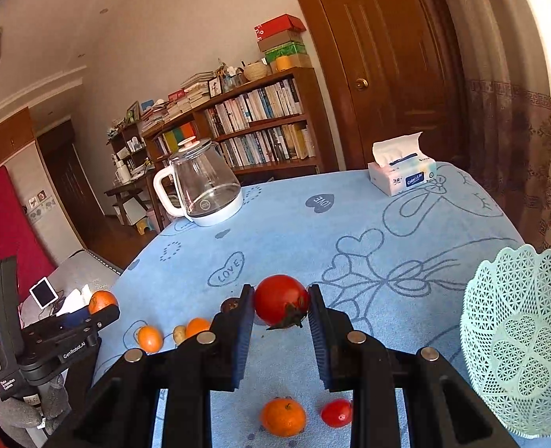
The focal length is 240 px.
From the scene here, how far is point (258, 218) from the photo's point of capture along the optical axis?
0.516 m

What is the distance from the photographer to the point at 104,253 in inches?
106.07

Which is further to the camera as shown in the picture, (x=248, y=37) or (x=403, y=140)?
(x=248, y=37)

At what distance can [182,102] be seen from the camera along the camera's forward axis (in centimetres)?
148.4

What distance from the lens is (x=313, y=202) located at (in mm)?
507

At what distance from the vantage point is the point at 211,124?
5.183 feet

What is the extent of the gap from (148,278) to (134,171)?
225.7 cm

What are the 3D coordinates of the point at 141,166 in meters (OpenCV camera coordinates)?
(-1.408, -0.610, 2.232)

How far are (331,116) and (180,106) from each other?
41.95 inches

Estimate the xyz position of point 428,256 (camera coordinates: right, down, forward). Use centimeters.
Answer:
(20.8, 4.3, 28.2)

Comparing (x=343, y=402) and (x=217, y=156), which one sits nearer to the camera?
(x=343, y=402)

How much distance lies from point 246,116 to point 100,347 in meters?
1.420

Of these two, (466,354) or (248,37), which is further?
(248,37)

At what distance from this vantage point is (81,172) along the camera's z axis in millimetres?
3872

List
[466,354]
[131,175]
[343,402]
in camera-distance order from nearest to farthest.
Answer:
[466,354]
[343,402]
[131,175]

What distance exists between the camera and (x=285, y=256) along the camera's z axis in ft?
1.261

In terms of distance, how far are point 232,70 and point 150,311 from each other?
140.1 centimetres

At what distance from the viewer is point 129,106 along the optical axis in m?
2.157

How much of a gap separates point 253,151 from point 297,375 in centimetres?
147.0

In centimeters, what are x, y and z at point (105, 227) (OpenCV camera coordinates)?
(-319.4, 3.4, 373.6)

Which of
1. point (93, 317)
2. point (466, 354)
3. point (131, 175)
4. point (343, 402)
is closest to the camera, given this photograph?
point (466, 354)

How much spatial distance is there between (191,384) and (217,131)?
67.76 inches

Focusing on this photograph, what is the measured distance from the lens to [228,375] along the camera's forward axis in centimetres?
6.1
